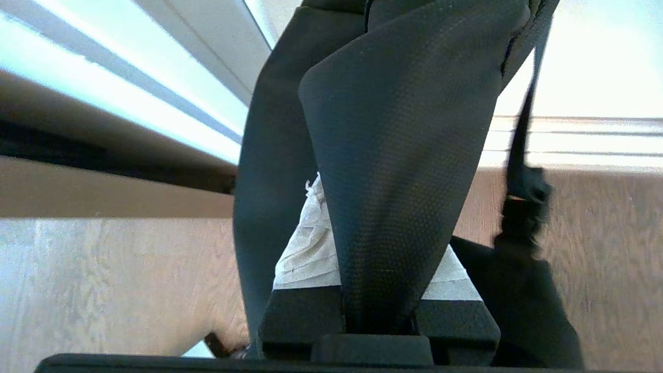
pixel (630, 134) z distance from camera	664 millimetres
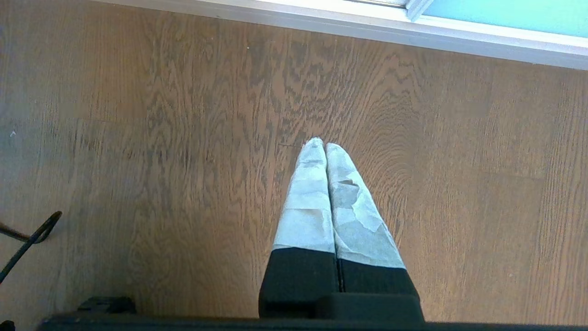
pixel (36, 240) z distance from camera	570 millimetres
